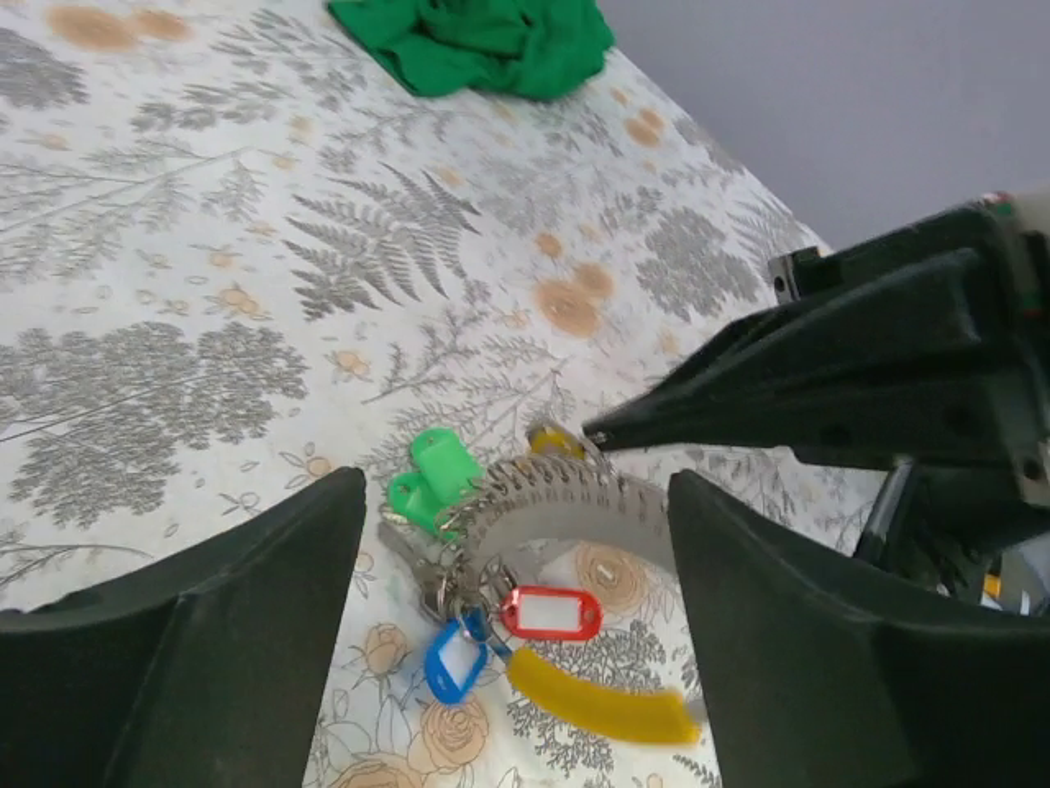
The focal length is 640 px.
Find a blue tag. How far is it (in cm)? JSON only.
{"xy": [453, 664], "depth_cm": 23.5}
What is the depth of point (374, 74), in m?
0.452
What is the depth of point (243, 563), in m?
0.090
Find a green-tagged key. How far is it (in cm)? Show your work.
Position in the image: (438, 452)
Edges: (425, 478), (465, 449)
Size in pixels = sqrt((465 - 425)^2 + (478 - 449)^2) = 49 px
Actual size ≈ 2.1 cm
Distance from the camera = focal length * actual size / size in pixels = 640 * 2.1 / 49 = 27.4 cm
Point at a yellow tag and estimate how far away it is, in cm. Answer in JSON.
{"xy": [537, 682], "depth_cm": 23.7}
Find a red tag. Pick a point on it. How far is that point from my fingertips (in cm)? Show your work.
Where the fingertips would meet: pixel (512, 482), depth ≈ 14.9 cm
Red tag: pixel (534, 611), depth ≈ 27.4 cm
Ahead = object depth - fingertip depth = 27.4 - 14.9 = 12.5 cm
Right of the fingertips ≈ 0.6 cm
Down from the fingertips ≈ 7.1 cm
Straight-line distance = sqrt(ahead^2 + right^2 + down^2) = sqrt(12.5^2 + 0.6^2 + 7.1^2) = 14.4 cm
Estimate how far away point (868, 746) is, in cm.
6.6
